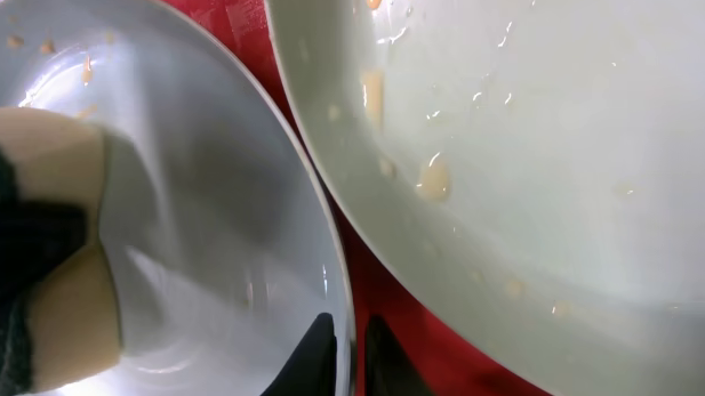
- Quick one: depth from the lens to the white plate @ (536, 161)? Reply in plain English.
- The estimated depth of the white plate @ (536, 161) from the camera is 8.4 cm.
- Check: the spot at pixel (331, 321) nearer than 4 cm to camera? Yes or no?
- No
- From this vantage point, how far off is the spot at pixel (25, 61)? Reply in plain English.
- The camera is separated from the spot at pixel (25, 61) by 12.2 cm.
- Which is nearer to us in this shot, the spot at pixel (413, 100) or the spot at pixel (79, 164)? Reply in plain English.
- In the depth comparison of the spot at pixel (413, 100) and the spot at pixel (79, 164), the closer one is the spot at pixel (413, 100).
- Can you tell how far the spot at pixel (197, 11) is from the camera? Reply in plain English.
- The range from the camera to the spot at pixel (197, 11) is 10.6 cm.
